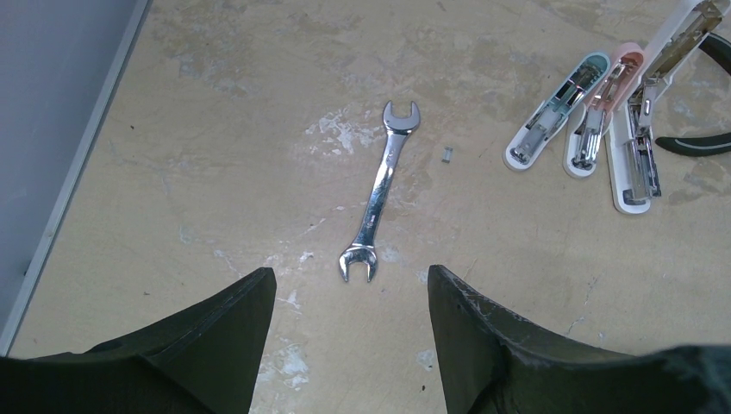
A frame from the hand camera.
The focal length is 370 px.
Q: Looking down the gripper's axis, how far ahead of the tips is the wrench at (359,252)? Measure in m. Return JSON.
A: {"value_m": 0.109}
